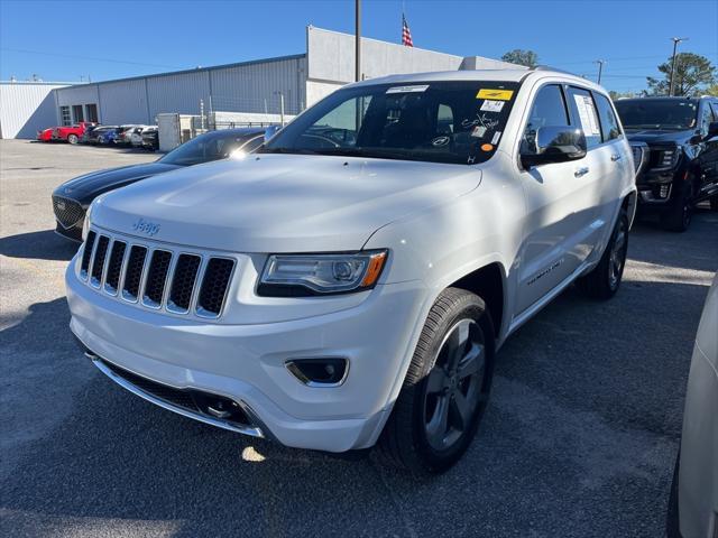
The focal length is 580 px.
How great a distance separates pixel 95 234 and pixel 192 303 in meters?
0.85

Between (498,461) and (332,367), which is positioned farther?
(498,461)

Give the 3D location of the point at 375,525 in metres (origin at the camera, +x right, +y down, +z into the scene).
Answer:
(0.06, 1.02, 2.32)

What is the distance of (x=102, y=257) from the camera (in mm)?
2590

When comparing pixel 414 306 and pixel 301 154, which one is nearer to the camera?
pixel 414 306

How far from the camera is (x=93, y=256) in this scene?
8.61 feet

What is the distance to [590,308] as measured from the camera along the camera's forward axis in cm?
491

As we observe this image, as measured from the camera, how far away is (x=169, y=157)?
25.2 ft

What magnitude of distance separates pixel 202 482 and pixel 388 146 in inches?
80.3

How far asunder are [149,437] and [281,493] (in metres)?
0.83

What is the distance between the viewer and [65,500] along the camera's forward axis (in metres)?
2.47

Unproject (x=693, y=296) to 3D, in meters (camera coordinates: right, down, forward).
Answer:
(3.07, 0.25, 5.33)

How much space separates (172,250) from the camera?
2.24 m

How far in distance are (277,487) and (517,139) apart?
211 cm

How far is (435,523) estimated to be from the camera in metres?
2.33

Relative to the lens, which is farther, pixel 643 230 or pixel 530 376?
pixel 643 230

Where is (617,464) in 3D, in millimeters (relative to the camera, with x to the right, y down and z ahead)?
(1214, 919, 2732)

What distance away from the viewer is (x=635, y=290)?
5.51 meters

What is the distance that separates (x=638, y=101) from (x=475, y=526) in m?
9.21

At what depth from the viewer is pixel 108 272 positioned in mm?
2514

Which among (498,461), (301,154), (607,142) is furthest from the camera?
(607,142)

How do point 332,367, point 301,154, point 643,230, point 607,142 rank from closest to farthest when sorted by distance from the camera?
point 332,367
point 301,154
point 607,142
point 643,230

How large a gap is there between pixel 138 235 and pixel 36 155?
1194 inches
